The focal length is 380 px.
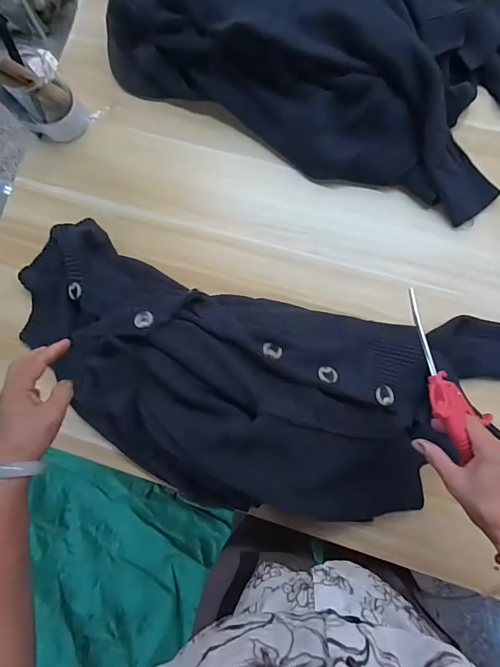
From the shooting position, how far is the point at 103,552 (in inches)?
49.53

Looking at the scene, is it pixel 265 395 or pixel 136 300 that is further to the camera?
pixel 136 300

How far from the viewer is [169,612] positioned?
120.0 centimetres

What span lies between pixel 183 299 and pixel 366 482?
36.8 centimetres

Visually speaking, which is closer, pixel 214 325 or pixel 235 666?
pixel 235 666

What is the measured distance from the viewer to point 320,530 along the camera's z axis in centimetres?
54.9

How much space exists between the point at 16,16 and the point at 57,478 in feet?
5.68

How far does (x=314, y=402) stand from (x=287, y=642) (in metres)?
0.25

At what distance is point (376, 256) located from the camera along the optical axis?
0.60 m

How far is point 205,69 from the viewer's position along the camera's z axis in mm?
603

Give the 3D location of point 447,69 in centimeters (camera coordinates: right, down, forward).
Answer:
(30.5, -40.5, 56.9)

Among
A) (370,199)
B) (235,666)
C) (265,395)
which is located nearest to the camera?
(235,666)

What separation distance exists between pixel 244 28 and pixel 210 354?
45.5 centimetres

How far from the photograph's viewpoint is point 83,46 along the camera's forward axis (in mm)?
696

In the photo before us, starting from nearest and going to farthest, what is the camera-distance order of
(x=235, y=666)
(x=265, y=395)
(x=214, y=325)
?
(x=235, y=666)
(x=265, y=395)
(x=214, y=325)

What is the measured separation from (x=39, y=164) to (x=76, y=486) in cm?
104.1

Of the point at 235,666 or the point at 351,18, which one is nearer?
the point at 235,666

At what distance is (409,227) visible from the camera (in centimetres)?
59.3

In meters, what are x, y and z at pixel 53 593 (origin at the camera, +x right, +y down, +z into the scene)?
(-0.626, 0.833, 1.252)

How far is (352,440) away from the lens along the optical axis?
50.1cm

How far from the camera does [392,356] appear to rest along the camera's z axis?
0.52 m

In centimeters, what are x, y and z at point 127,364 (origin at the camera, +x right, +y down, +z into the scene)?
(-16.9, 4.3, 54.0)

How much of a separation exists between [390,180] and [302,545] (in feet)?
2.08
